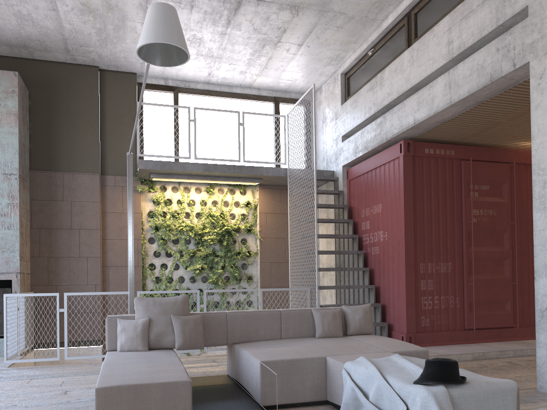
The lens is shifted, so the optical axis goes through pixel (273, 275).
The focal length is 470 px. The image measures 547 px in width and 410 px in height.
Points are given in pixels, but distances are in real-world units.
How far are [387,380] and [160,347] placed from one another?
8.09ft

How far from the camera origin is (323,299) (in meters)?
9.69

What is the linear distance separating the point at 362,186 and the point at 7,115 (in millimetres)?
5914

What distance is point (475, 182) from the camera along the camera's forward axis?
734cm

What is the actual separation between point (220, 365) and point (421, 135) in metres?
4.45

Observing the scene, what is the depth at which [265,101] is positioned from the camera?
9.79m

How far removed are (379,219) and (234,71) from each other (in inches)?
159

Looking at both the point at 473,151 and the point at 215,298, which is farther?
the point at 215,298

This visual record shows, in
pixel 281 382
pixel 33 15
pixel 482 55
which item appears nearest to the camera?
pixel 281 382

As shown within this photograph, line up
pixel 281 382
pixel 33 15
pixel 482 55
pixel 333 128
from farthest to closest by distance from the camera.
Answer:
1. pixel 333 128
2. pixel 33 15
3. pixel 482 55
4. pixel 281 382

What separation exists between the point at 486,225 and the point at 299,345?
4330 millimetres

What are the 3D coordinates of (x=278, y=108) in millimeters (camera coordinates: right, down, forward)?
(95, -3515, 9828)

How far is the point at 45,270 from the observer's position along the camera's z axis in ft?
27.1

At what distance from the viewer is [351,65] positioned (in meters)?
8.46

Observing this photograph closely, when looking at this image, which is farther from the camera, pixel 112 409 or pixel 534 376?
pixel 534 376

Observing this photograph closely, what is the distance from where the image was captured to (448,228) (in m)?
7.21

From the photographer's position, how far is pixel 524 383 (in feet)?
16.3

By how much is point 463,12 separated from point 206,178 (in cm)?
486

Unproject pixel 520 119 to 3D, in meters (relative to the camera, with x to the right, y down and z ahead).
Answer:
(3.33, -2.11, 6.32)

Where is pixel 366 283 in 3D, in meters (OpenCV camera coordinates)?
(1.57, 0.14, 7.92)

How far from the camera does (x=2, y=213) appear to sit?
7373 mm

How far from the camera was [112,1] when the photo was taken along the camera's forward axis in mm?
6648

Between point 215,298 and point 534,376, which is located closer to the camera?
point 534,376
